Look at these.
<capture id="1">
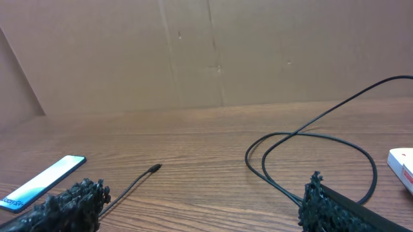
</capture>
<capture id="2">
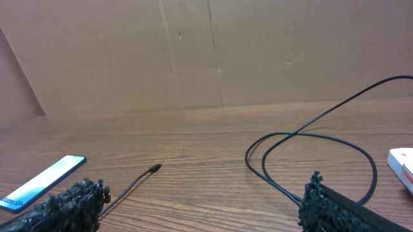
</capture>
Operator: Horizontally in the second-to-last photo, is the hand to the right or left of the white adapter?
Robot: left
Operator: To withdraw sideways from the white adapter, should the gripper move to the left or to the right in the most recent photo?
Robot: left
